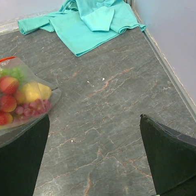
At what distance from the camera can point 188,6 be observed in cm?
37.3

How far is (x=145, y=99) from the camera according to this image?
0.434 metres

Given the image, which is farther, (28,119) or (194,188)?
(28,119)

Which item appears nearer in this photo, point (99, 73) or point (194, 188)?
point (194, 188)

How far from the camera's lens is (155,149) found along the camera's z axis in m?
0.113

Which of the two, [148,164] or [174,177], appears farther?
[148,164]

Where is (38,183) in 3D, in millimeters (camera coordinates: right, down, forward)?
(-136, 193, 356)

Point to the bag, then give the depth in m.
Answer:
[6,98], 0.333 m

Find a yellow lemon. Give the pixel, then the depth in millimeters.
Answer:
[32,92], 389 millimeters

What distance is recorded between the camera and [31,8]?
2.227 ft

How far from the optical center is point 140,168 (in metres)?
0.347

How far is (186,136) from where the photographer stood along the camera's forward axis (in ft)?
0.316

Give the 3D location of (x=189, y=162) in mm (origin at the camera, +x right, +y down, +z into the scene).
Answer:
(41, 29, 72)

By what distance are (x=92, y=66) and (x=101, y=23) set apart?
0.202 m

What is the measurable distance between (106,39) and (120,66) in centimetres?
13.9

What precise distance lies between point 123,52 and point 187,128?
304 mm

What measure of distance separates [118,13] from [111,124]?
19.04 inches

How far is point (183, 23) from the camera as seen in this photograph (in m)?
0.398

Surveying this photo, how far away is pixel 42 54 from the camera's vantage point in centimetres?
58.6
